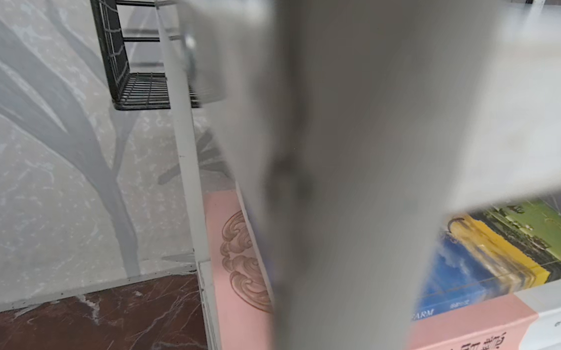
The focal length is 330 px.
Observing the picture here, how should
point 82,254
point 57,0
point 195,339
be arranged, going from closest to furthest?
point 57,0
point 195,339
point 82,254

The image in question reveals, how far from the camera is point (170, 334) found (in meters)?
0.41

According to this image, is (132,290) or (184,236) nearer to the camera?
(132,290)

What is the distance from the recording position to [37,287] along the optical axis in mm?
468

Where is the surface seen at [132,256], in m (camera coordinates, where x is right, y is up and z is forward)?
(-0.215, -0.114, 0.499)

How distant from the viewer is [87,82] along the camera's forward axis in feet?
1.31

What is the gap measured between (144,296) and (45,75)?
269 mm

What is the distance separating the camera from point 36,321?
1.383ft

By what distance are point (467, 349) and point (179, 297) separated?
1.243 ft

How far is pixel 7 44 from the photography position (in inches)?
14.42

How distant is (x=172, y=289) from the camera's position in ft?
1.53

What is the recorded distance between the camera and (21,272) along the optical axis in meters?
0.46

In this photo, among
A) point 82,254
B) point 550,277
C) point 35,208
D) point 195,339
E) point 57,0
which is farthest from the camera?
point 82,254

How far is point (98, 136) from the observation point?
424 millimetres

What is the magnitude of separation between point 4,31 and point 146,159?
174 mm

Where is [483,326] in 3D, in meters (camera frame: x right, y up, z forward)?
(0.113, -0.079, 0.170)

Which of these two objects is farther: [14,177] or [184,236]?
[184,236]

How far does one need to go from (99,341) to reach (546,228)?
462 millimetres

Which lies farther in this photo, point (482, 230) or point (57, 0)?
point (57, 0)

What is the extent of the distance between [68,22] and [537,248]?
0.46 metres

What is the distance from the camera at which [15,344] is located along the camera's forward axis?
394 millimetres

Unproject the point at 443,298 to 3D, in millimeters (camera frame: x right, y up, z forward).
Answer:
(89, -63, 170)

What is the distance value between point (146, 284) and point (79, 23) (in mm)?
306
